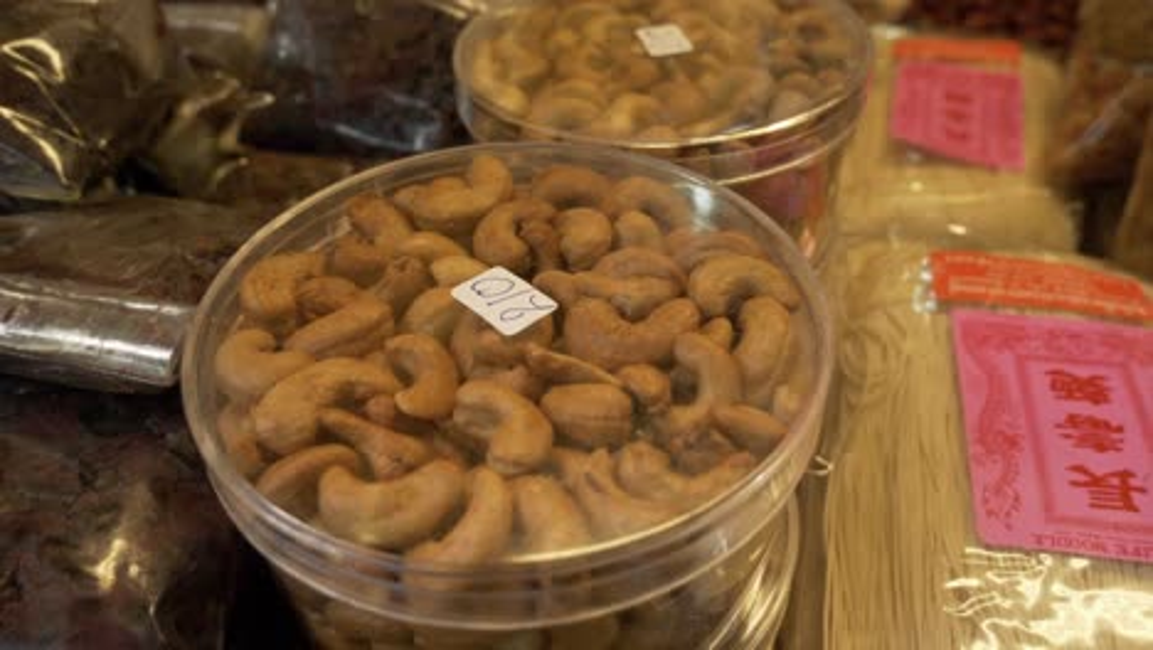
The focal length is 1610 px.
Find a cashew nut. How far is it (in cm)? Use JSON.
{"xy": [314, 395], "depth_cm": 32.2}
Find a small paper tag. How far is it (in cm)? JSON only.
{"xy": [962, 112], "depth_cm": 57.1}
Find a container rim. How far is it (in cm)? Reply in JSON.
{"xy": [530, 562], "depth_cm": 30.0}
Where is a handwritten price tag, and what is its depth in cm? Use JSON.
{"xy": [503, 301], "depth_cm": 34.2}
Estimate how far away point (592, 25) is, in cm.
45.3
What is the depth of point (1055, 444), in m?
0.396
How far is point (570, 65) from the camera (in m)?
0.438
